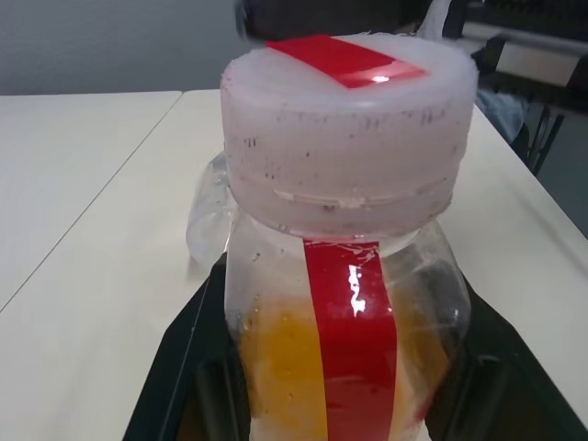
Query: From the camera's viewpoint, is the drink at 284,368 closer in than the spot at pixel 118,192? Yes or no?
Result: Yes.
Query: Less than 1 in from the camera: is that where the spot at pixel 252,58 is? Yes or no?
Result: No.
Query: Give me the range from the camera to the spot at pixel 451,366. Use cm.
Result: 6.4 cm.
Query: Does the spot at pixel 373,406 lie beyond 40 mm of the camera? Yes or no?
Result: Yes.
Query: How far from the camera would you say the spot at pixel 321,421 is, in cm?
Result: 6.4 cm.
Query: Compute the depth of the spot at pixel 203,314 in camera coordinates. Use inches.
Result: 2.6 in.
